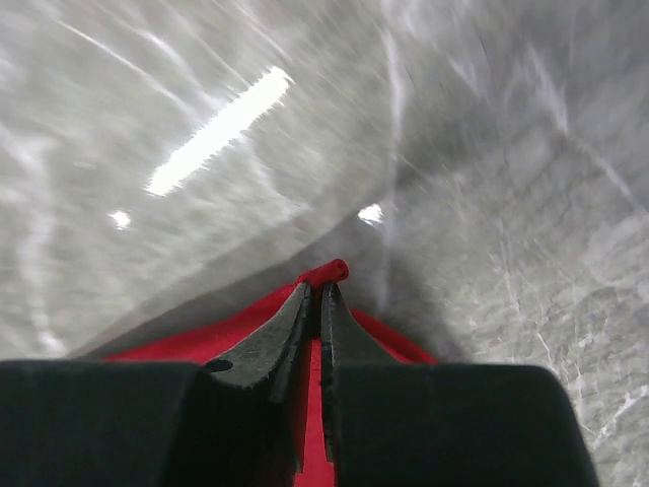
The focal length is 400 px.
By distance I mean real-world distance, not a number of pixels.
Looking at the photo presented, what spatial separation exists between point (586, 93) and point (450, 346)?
12.8 centimetres

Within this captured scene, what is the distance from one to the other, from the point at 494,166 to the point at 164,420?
14.8 centimetres

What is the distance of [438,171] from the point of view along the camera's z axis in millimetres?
156

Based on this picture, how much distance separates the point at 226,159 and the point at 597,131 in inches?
5.55

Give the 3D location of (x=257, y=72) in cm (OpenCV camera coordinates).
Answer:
(-2.8, -6.2, 14.6)

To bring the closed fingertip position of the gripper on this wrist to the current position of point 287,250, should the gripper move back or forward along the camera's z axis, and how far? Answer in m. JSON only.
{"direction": "forward", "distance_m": 0.039}

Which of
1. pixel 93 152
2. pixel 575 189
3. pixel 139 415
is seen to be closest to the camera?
pixel 139 415

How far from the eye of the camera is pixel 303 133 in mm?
156

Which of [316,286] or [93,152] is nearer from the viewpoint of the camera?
[316,286]

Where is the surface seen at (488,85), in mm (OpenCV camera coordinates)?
(54, -54, 137)

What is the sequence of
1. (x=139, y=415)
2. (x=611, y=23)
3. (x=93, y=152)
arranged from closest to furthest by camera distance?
(x=139, y=415) → (x=611, y=23) → (x=93, y=152)

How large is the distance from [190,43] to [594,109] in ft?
0.475

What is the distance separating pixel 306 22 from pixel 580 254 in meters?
0.141

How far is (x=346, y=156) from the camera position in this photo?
0.521 ft

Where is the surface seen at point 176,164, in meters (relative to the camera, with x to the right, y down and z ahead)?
(-0.068, -0.033, 0.173)

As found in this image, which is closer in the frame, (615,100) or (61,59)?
(615,100)

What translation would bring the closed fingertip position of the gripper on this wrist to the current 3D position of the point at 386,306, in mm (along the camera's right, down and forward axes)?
(32, 14, 48)

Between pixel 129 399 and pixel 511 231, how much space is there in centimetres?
16.2

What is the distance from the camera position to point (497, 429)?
0.030 meters

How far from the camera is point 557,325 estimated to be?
0.187 m

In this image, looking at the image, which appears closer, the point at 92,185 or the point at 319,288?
the point at 319,288

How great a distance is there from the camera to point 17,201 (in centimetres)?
19.8

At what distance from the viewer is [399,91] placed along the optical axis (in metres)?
0.143

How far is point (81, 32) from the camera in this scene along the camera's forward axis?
0.148 metres

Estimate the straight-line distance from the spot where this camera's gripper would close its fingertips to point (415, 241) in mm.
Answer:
52

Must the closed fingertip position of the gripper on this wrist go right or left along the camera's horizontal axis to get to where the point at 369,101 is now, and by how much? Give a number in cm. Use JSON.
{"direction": "right", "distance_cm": 1.9}

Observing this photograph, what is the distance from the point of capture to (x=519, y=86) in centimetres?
13.5
